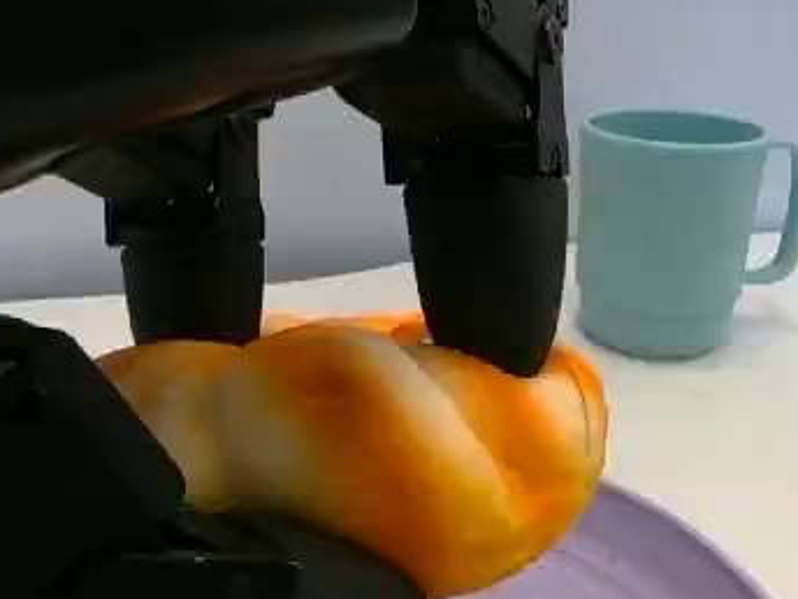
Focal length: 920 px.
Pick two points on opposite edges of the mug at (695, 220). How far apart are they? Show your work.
Actual size ≈ 10.8 cm
Edges: (692, 357), (698, 116)
Size in pixels = √((698 − 692)² + (357 − 116)²) = 241 px
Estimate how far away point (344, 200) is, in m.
0.486
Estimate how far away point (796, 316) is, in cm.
44.5
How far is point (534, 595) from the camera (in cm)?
24.9
